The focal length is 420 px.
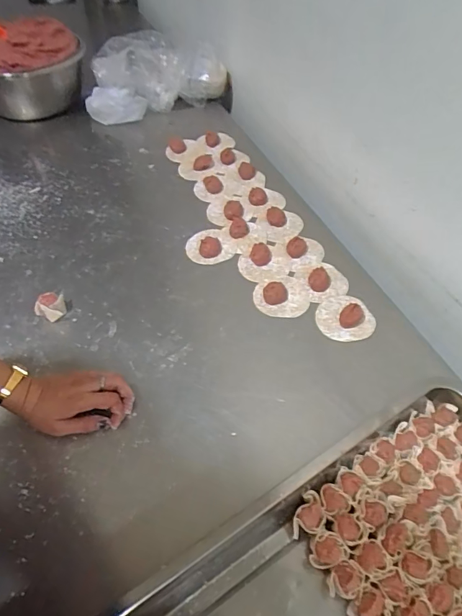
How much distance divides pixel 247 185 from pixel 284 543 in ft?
2.058

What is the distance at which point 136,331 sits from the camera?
2.033 feet

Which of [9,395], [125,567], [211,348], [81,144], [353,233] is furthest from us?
[81,144]

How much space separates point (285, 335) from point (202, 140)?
541 mm

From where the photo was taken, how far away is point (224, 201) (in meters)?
0.807

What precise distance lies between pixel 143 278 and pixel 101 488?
32.6 centimetres

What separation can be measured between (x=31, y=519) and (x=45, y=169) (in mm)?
684

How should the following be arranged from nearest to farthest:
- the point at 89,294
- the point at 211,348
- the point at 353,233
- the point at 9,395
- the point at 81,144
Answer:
the point at 9,395, the point at 211,348, the point at 89,294, the point at 353,233, the point at 81,144

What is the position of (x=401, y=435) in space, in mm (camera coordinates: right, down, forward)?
(197, 147, 489)

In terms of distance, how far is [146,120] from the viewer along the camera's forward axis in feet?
3.368

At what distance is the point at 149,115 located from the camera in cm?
103.1

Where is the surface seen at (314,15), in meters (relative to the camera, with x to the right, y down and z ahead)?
(0.199, -0.696, 1.009)

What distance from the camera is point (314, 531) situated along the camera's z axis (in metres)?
0.430

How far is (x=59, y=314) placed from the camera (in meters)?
0.616

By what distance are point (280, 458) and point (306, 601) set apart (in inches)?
5.53

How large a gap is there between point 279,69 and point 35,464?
124.7 cm

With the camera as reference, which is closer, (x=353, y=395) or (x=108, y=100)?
(x=353, y=395)

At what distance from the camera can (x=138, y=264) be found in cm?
70.8

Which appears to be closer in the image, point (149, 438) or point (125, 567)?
point (125, 567)

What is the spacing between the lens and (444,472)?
1.514 ft

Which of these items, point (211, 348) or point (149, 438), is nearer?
point (149, 438)

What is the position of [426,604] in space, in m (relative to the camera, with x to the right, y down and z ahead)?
(0.179, 0.273, 0.389)

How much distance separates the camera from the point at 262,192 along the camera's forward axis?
32.45 inches
